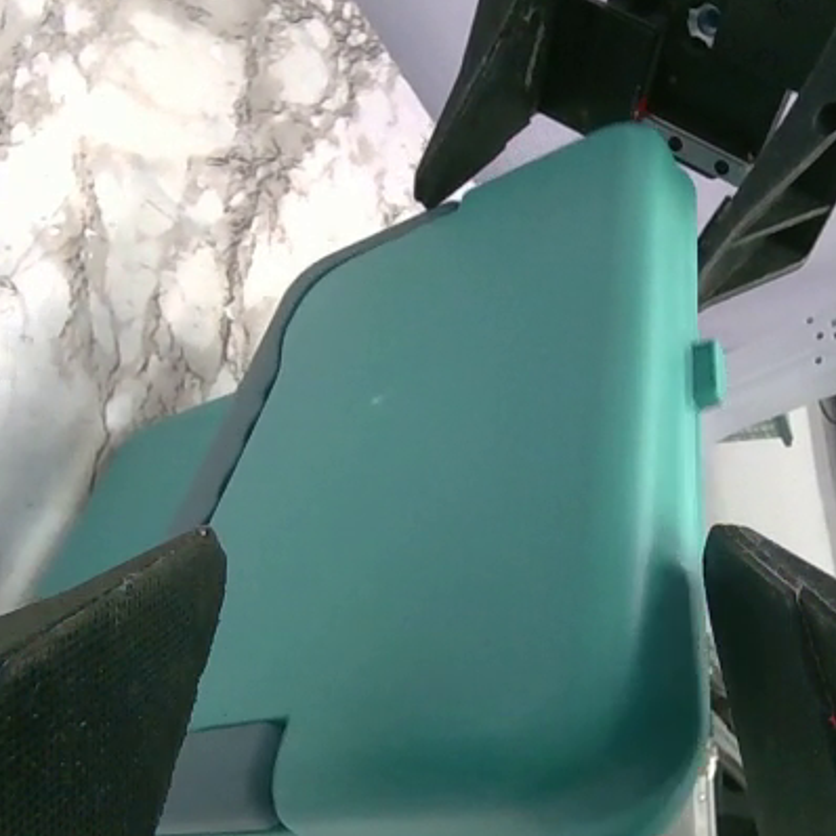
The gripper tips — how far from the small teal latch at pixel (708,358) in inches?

2.7 inches

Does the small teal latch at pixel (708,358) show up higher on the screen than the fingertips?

yes

